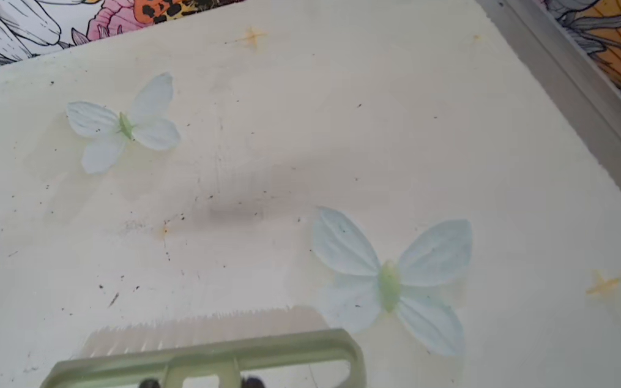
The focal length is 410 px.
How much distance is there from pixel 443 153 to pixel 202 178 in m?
0.18

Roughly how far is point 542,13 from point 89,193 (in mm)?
447

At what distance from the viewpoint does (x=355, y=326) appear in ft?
0.93

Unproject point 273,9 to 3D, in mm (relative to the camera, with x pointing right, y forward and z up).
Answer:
(-39, 404, 171)

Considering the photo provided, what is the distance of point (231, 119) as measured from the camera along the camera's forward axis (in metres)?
0.34

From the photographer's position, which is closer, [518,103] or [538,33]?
[518,103]

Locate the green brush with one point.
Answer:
(292, 348)

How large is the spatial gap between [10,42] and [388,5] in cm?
38.4

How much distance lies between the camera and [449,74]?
0.38 m

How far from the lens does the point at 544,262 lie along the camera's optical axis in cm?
31.3

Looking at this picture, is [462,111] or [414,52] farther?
[414,52]

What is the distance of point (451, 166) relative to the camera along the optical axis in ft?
1.11

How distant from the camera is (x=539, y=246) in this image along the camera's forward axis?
31.8cm

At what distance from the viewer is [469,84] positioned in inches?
14.73

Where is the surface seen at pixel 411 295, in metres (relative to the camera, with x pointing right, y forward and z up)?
(0.060, 0.296, -0.060)

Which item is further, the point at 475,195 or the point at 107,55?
the point at 107,55

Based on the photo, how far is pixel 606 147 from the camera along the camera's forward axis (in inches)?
14.57

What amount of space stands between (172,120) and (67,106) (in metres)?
0.11
